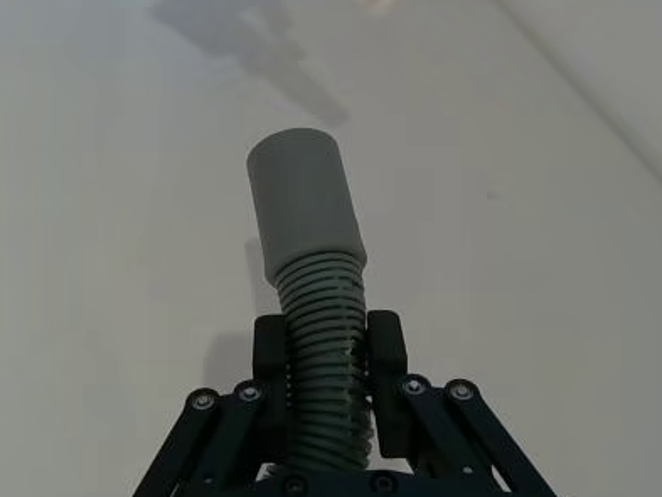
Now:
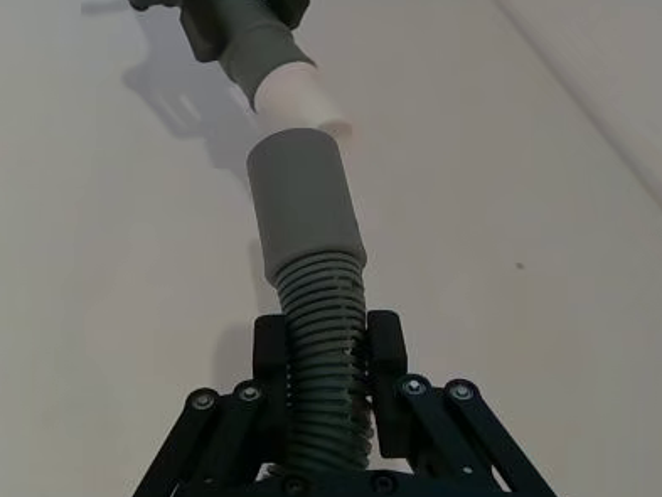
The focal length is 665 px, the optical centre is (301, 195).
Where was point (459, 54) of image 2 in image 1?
[424, 5]
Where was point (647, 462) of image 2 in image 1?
[619, 365]
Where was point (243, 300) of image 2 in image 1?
[224, 229]
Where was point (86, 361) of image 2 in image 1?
[74, 285]
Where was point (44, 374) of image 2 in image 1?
[33, 298]
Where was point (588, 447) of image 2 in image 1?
[562, 353]
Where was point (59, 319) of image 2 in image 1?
[45, 248]
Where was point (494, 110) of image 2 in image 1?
[460, 55]
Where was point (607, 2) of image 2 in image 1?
out of view
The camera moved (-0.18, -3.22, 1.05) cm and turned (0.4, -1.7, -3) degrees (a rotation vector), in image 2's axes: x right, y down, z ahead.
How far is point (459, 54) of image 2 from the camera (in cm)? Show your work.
Match in image 1: (424, 5)
Lens distortion: small
Without the rotation = (424, 5) rotated by (-0.4, 1.7, 3) degrees = (454, 16)
Disparity in y = 16 - 54 = -38 px
Pixels from centre = 16 - 195 = -179 px
Depth = (focal length * move down - pixels from centre * move ahead) / disparity = (665 * (-3.22) - (-179) * 1.05) / (-38) = (-2141.3 - (-187.95)) / (-38) = -1953.35 / (-38) = 51.4 cm
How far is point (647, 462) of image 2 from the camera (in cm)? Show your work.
Match in image 1: (619, 365)
Lens distortion: small
Without the rotation = (619, 365) rotated by (-0.4, 1.7, 3) degrees = (635, 390)
Disparity in y = 390 - 462 = -72 px
Pixels from centre = 390 - 195 = 195 px
Depth = (focal length * move down - pixels from centre * move ahead) / disparity = (665 * (-3.22) - 195 * 1.05) / (-72) = (-2141.3 - 204.75) / (-72) = -2346.05 / (-72) = 32.6 cm
